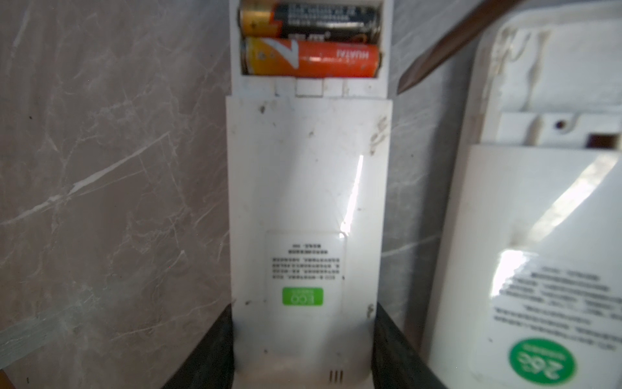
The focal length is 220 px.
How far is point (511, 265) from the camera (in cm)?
6.2
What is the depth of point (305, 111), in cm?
7.2
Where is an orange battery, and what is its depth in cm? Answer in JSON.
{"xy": [270, 57], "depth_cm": 6.9}
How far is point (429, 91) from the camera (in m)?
0.077
